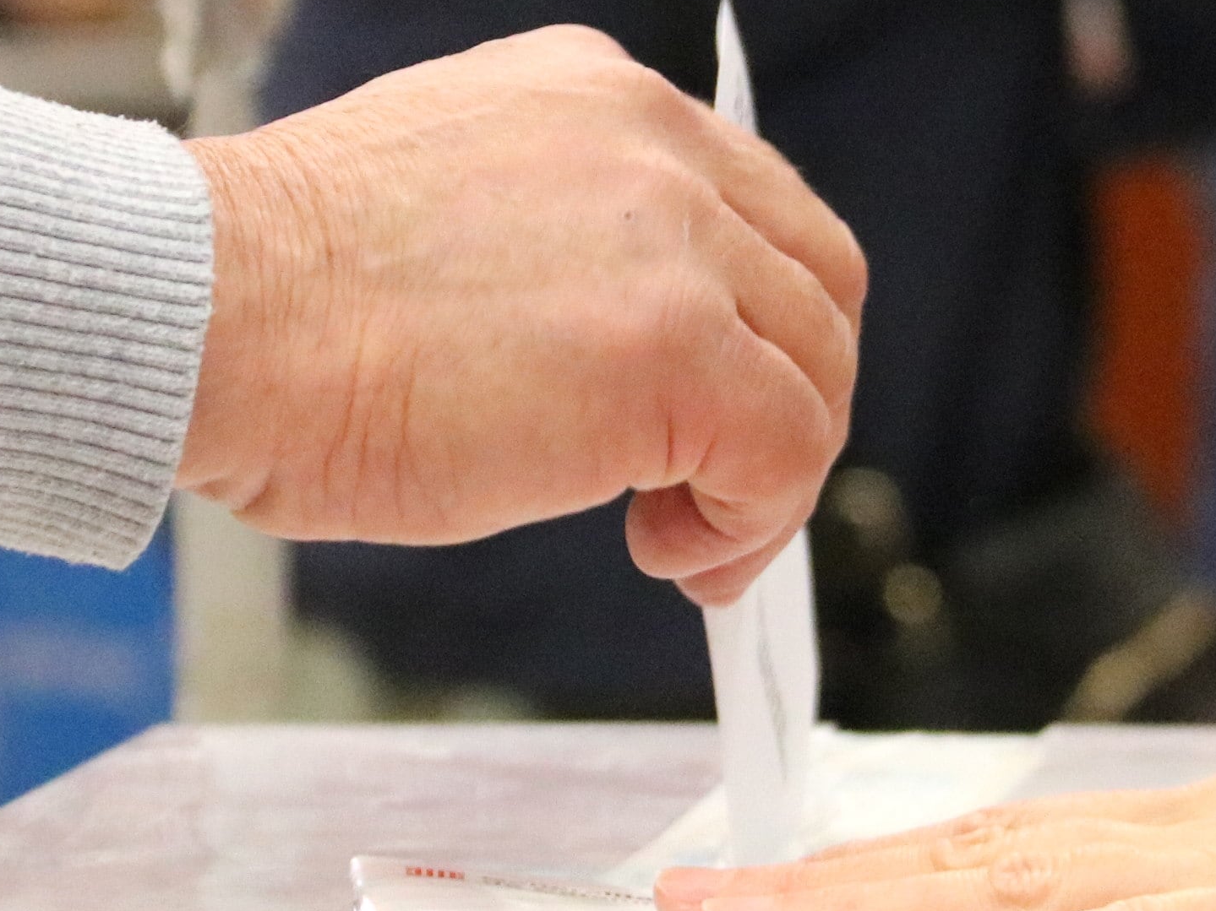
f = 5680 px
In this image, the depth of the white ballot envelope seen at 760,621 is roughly 1.217 meters.
